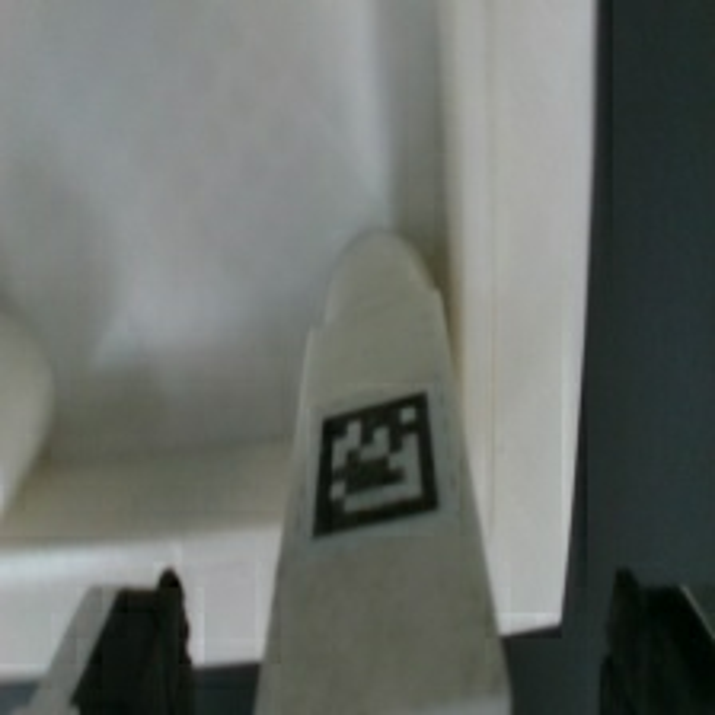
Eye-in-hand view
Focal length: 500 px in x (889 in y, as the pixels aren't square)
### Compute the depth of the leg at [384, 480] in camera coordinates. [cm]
Approximately 8.7 cm

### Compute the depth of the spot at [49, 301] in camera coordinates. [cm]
Approximately 14.6 cm

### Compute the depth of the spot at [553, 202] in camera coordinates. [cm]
Approximately 11.2 cm

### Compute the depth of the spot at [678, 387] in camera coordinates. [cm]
Approximately 15.7 cm

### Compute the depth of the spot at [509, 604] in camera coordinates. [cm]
Approximately 14.2 cm

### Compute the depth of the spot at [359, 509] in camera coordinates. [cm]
Approximately 8.4 cm

